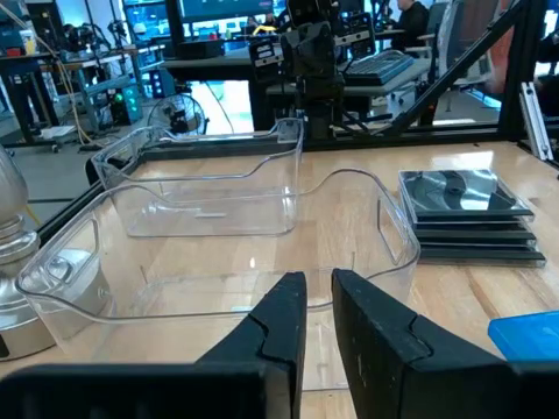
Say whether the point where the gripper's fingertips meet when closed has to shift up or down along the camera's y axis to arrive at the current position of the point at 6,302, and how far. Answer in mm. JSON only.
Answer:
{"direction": "down", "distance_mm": 59}

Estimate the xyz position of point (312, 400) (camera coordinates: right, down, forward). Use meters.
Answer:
(0.024, 0.136, 0.265)

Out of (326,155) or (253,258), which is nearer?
(253,258)

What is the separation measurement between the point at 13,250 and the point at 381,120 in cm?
70.3

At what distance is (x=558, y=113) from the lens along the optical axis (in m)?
0.845

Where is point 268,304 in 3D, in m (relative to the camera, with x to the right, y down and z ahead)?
(-0.002, 0.020, 0.081)

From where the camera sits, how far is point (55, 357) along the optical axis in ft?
1.034

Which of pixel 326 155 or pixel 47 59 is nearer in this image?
pixel 326 155

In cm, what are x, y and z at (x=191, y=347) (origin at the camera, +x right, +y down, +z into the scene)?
(-7.4, 11.6, 31.5)

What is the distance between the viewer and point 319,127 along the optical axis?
28.72 inches

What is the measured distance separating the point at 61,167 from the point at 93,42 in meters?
1.416

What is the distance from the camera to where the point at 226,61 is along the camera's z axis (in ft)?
3.886

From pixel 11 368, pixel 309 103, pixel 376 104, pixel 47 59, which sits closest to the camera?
pixel 11 368

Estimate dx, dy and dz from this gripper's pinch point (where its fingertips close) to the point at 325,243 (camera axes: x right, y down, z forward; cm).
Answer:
(4.3, 2.0, 33.2)

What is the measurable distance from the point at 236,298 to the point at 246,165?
0.372 metres

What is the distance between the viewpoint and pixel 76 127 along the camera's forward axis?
3.985m

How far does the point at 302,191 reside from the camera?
0.572 metres

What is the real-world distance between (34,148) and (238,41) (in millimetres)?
3686

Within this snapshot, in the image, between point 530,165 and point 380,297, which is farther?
point 530,165

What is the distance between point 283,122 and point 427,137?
29.1 cm

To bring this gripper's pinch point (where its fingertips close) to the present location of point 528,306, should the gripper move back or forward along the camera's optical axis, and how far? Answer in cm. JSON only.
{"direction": "forward", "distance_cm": 21.5}

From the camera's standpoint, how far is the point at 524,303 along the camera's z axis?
12.96 inches

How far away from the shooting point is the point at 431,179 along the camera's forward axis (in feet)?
1.639

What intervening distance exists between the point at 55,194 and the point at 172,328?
2990 millimetres

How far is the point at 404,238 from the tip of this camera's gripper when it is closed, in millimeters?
185

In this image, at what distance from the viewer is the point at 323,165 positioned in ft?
2.187

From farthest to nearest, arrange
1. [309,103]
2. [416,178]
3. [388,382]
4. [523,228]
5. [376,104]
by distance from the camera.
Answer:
[376,104], [309,103], [416,178], [523,228], [388,382]
